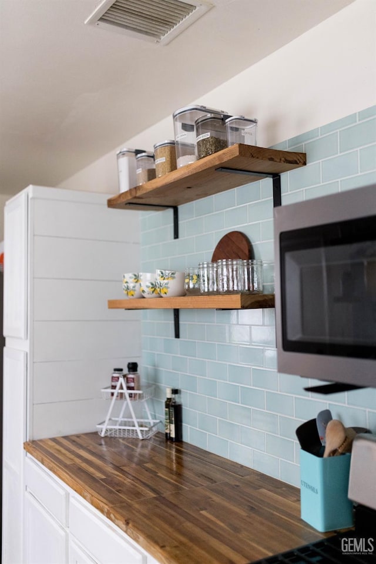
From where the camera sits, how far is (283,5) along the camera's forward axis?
164 cm

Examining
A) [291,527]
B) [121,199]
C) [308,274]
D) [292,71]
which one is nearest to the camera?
[308,274]

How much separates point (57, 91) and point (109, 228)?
76 centimetres

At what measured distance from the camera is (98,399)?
106 inches

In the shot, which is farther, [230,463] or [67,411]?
[67,411]

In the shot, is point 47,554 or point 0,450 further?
point 0,450

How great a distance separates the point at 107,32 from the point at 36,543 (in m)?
2.09

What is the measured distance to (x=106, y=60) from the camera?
6.64 feet

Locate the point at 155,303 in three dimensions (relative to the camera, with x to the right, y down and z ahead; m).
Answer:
(-0.13, 0.09, 2.16)

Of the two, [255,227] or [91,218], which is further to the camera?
[91,218]

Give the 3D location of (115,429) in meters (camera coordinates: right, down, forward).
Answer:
(-0.35, 0.72, 2.58)

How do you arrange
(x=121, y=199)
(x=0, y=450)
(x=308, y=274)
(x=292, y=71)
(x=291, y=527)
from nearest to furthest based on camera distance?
(x=308, y=274), (x=291, y=527), (x=292, y=71), (x=121, y=199), (x=0, y=450)

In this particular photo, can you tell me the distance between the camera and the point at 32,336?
100 inches

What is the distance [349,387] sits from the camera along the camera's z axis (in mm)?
1203

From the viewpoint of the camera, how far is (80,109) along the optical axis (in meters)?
2.50

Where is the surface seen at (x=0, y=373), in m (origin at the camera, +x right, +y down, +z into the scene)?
(-1.22, 0.59, 3.44)

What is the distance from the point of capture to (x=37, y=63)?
204cm

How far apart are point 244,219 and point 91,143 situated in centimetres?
134

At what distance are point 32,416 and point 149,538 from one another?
1.30m

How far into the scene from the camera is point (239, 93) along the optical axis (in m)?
2.12

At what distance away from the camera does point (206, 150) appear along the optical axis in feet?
5.97

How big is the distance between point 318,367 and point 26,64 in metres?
1.65

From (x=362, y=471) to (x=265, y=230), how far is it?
3.05 feet
